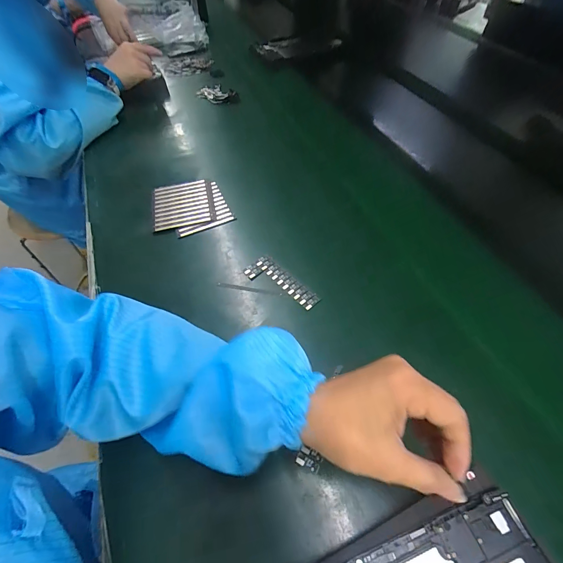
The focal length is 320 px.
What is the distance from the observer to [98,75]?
62.3 centimetres

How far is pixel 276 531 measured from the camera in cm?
26.0

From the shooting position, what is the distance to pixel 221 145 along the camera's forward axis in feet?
2.76

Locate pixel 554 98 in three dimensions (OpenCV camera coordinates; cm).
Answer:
(76.2, -50.9, 88.6)

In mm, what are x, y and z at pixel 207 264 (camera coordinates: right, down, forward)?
(-98, -22, 418)

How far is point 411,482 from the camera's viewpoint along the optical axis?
0.657 feet

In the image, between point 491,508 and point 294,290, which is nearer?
point 491,508

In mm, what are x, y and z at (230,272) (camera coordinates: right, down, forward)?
(-65, -11, 406)

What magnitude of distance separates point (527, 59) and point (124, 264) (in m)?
1.13

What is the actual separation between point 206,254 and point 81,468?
0.31 meters

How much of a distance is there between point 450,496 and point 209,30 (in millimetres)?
1145

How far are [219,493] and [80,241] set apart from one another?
0.82m

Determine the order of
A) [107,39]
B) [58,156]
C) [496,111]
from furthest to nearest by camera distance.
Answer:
1. [496,111]
2. [107,39]
3. [58,156]

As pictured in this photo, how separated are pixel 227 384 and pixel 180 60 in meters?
0.93

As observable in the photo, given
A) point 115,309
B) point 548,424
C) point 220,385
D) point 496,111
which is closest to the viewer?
point 220,385

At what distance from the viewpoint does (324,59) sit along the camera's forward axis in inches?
37.21

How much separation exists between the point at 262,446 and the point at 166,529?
14.1 centimetres

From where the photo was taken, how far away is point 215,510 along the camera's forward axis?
10.74 inches

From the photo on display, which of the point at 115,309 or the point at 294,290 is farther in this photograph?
the point at 294,290

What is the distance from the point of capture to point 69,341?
0.23m

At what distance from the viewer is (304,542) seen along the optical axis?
9.93 inches

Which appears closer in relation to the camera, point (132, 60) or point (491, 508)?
point (491, 508)

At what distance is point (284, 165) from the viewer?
991 mm
